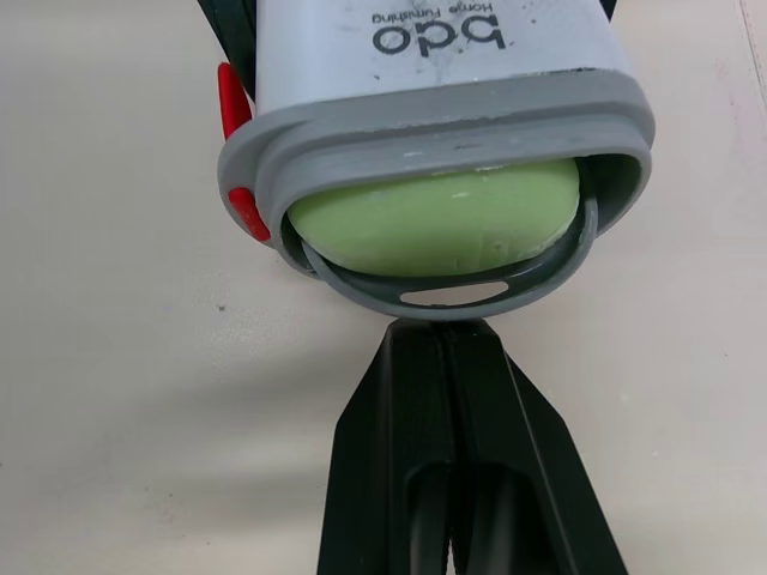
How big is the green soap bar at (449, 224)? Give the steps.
True span ≈ 4.3 cm
Opposite edges: (307, 242), (577, 208)
Span in pixels = √((577 − 307)² + (242 − 208)²) = 272 px
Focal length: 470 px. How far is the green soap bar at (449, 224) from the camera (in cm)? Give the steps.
Distance = focal length × true span ÷ span in pixels = 470 × 4.3 ÷ 272 = 7.4 cm
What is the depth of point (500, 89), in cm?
6.8
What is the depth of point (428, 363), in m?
0.075
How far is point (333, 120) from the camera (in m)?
0.067
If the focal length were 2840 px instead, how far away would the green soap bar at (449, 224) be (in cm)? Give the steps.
Distance = focal length × true span ÷ span in pixels = 2840 × 4.3 ÷ 272 = 44.9 cm
